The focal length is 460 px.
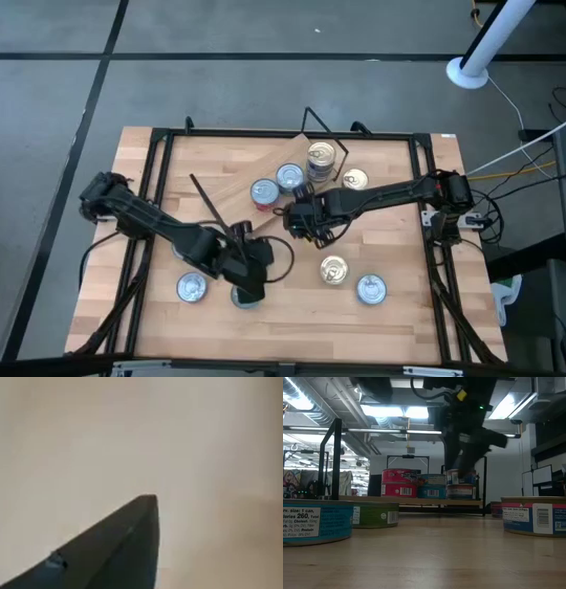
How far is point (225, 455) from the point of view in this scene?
0.685 feet

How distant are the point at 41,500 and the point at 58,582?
128mm

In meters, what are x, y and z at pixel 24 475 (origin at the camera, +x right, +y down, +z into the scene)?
(-0.044, -0.004, 0.188)

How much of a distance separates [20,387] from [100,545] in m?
0.112

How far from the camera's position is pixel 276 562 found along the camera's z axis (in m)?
0.241

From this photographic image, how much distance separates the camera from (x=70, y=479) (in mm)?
193

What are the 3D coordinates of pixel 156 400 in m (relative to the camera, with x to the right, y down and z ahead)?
(0.007, -0.035, 0.191)

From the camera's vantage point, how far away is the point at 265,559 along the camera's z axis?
23.8 centimetres

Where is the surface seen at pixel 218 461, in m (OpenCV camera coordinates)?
(0.036, -0.010, 0.209)

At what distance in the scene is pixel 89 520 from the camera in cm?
20.2

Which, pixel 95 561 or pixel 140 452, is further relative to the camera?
pixel 140 452

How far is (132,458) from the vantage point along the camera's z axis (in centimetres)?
19.7

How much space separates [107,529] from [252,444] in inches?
5.46

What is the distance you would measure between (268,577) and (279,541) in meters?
0.021

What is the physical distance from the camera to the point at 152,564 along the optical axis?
3.80 inches

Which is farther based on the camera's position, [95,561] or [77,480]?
[77,480]

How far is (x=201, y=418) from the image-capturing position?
199mm

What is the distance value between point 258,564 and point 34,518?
4.51 inches

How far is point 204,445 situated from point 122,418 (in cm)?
4.0

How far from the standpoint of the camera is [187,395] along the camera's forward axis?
0.635ft
